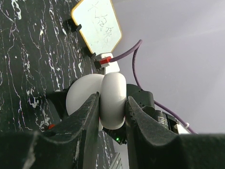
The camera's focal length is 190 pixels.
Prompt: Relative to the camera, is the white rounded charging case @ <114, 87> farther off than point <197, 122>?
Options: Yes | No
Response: No

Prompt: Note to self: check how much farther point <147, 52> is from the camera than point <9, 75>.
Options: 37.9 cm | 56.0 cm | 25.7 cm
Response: 56.0 cm

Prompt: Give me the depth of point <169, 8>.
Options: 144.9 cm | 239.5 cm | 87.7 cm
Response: 87.7 cm

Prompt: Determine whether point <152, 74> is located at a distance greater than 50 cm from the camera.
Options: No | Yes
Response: Yes

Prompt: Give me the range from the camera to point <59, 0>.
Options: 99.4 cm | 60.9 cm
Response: 60.9 cm

